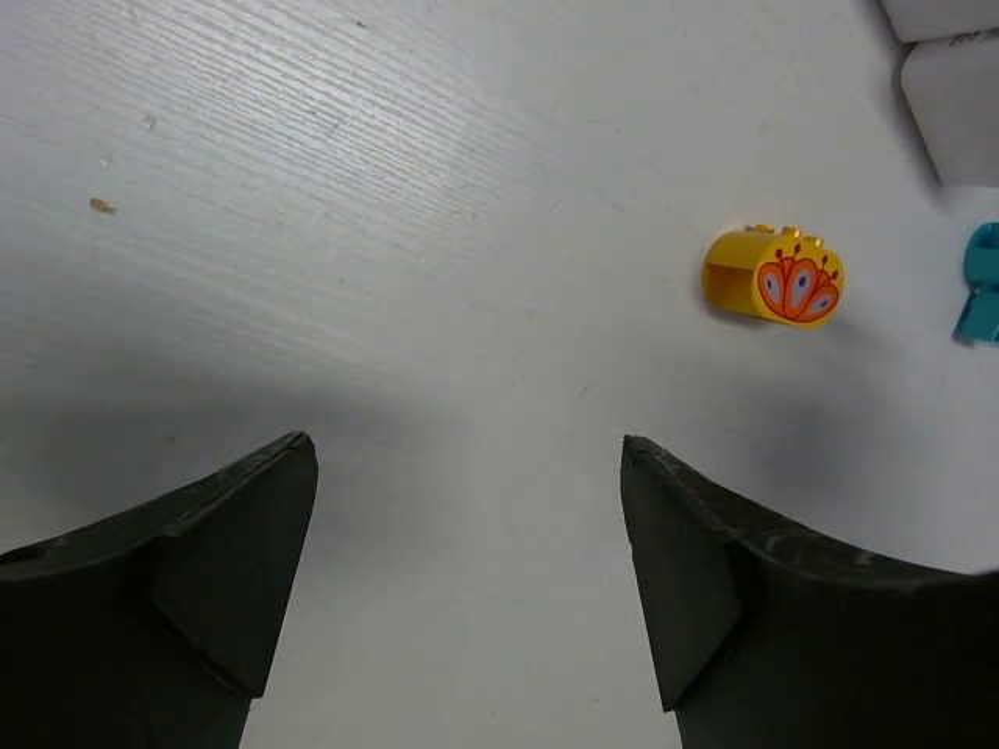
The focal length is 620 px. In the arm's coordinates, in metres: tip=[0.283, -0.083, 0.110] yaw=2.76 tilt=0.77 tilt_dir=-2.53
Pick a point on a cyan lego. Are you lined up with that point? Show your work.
Cyan lego: pixel (979, 303)
Spot straight below the gripper: (355, 364)
Error right in the image ≈ 0.406 m
Error up in the image ≈ -0.001 m
Image right, in the arm's axes = (cos(yaw), sin(yaw)) = (cos(2.76), sin(2.76)) = (-0.928, 0.372)
Image up, in the arm's axes = (-sin(yaw), cos(yaw)) = (-0.372, -0.928)
Move = error right × image right + error up × image up = 0.406 × (-0.928, 0.372) + (-0.001) × (-0.372, -0.928) = (-0.376, 0.152) m
Target = tip + move = (0.283, -0.083) + (-0.376, 0.152) = (-0.093, 0.069) m
Distance to move = √((-0.376)² + 0.152²) = 0.406 m
Lined up (within 0.02 m)? 0.406 ≥ 0.02, so no
